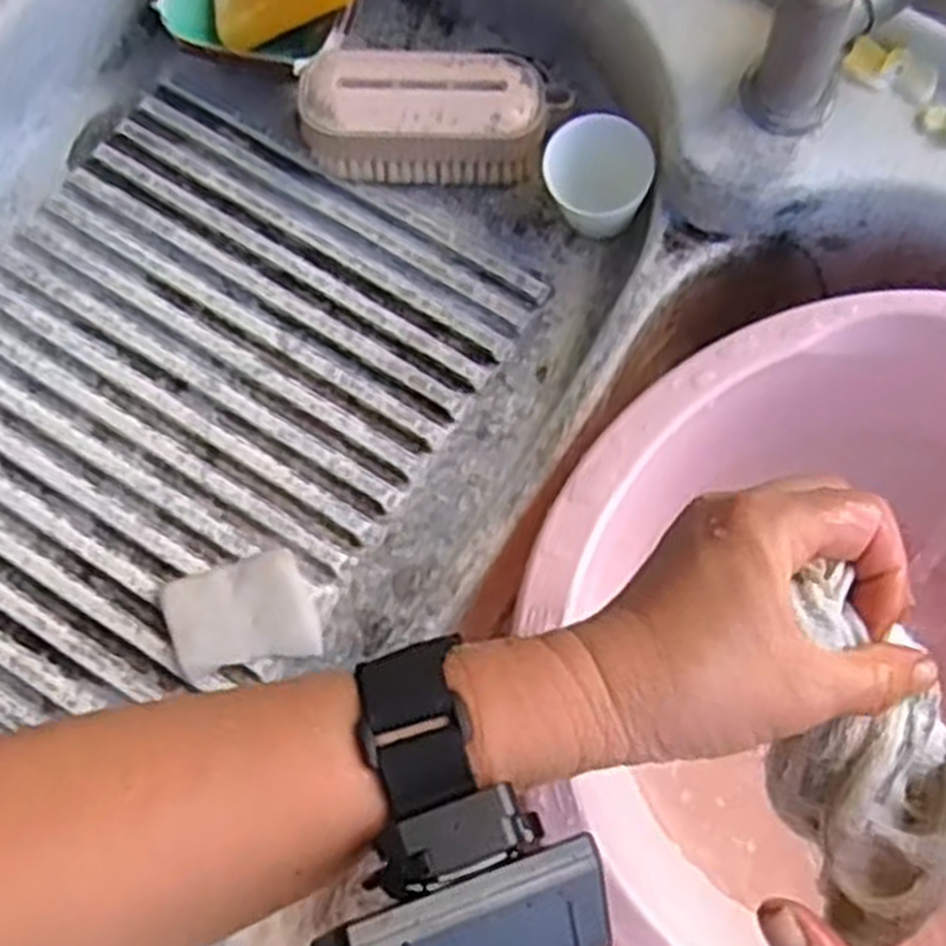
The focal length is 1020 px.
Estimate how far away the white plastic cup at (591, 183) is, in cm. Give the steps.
Edge pixels: (597, 112), (597, 239)
True size across the view ≈ 6.4 cm
Apparent size = 239 − 112 = 127 px
Distance from the camera = focal length × true size / apparent size = 1020 × 6.4 / 127 = 51.4 cm
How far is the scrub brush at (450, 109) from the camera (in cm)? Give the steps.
Edge pixels: (295, 99), (572, 106)
True size across the view ≈ 14.0 cm
Apparent size = √((572 − 295)² + (106 − 99)²) = 277 px
Distance from the camera = focal length × true size / apparent size = 1020 × 14.0 / 277 = 51.6 cm
